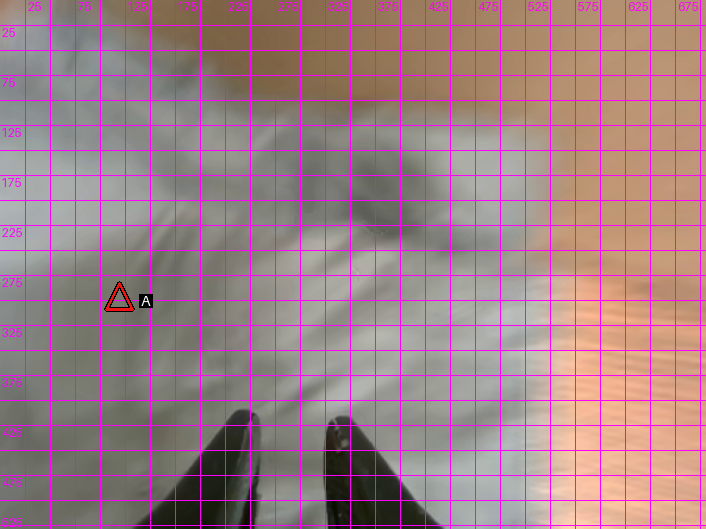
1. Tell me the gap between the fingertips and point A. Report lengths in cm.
15.6
